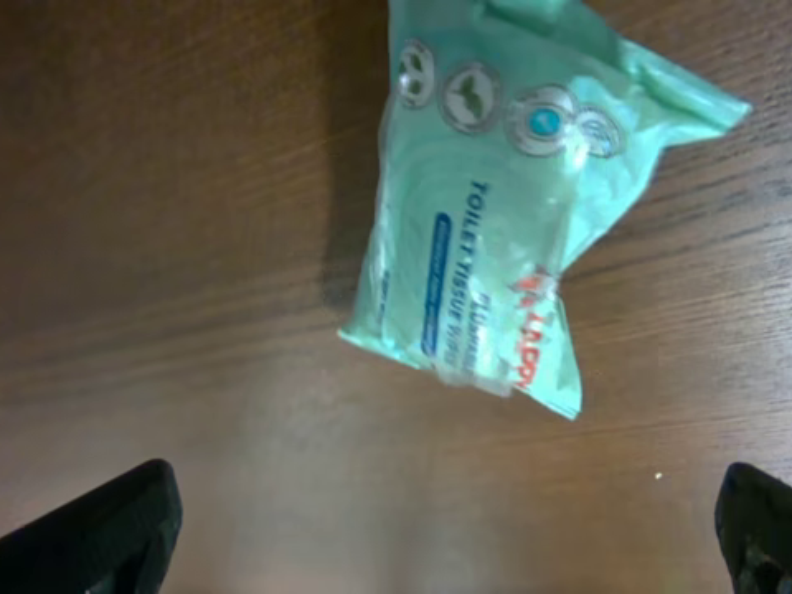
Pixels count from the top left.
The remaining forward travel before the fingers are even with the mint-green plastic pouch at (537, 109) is 38 mm.
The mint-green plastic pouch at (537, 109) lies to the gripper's right.
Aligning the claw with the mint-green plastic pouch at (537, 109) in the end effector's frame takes 18 mm to the right and 61 mm up.
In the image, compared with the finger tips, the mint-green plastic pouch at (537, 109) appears higher.
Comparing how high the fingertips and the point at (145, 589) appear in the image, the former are higher.
